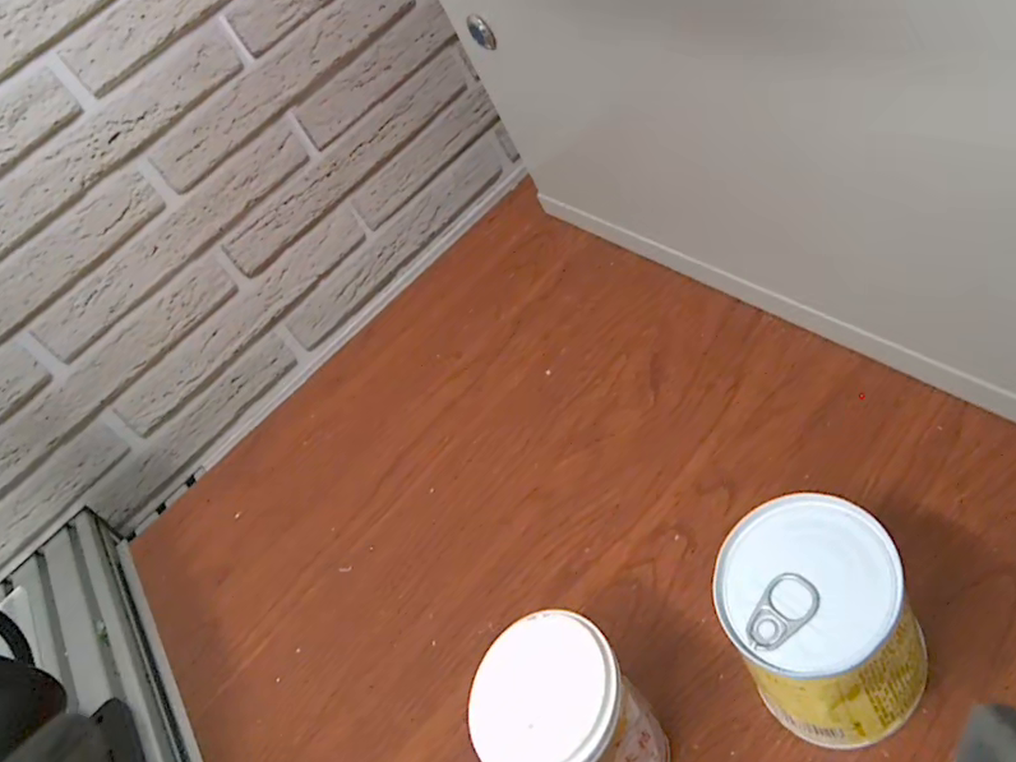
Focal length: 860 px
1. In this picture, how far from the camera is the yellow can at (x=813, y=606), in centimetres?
34.0
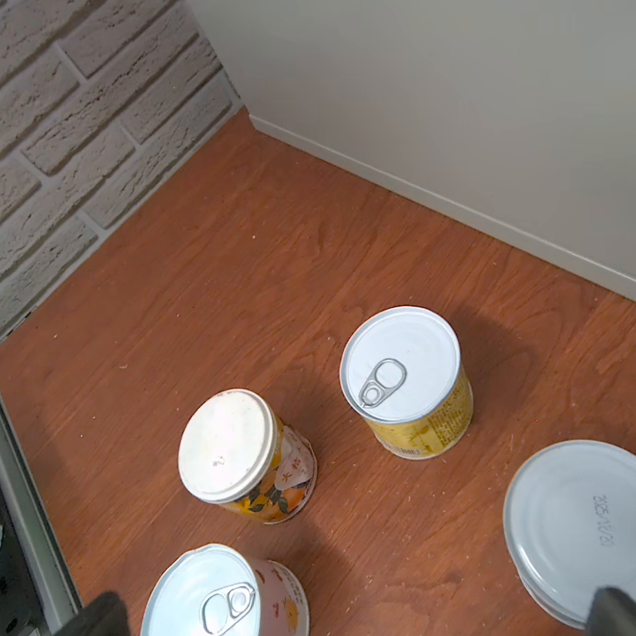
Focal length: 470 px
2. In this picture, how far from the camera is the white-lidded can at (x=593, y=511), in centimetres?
21.2
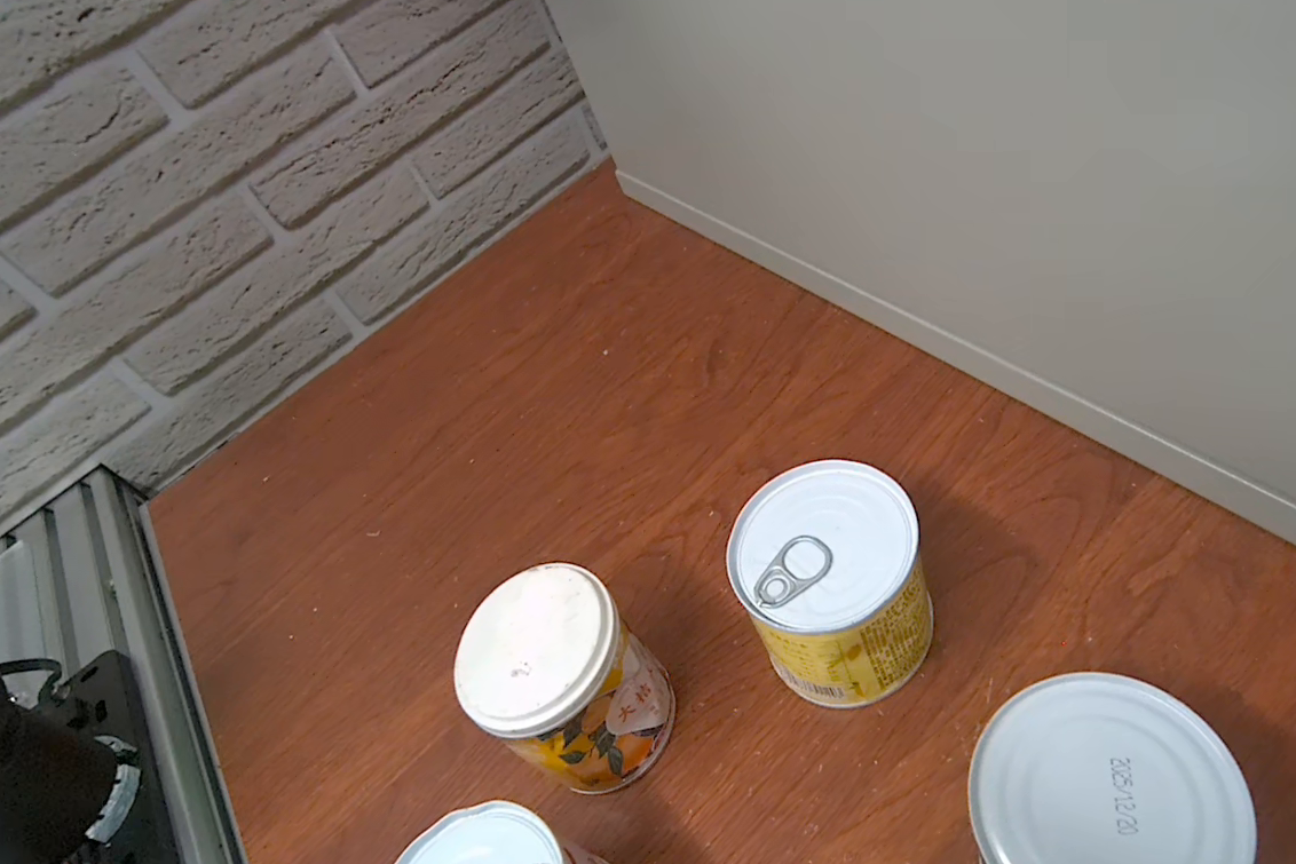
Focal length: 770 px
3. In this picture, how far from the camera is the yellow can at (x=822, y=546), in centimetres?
29.9
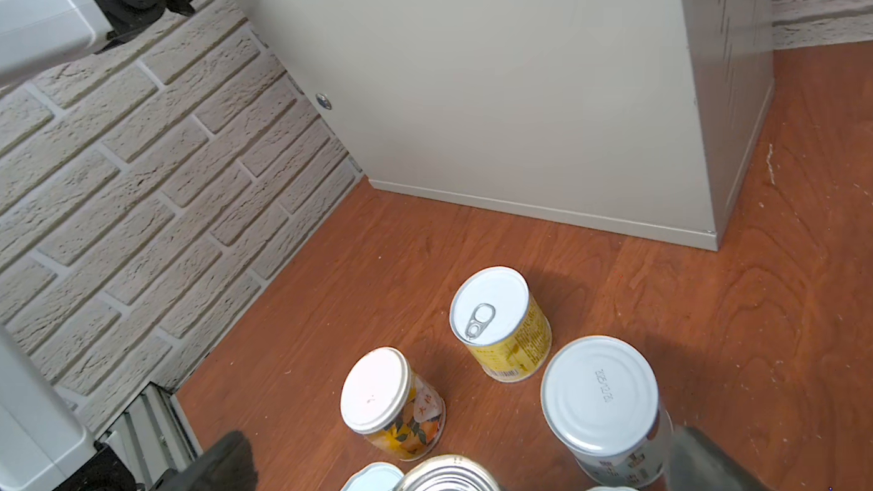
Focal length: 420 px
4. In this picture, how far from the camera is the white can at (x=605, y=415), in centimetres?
26.4
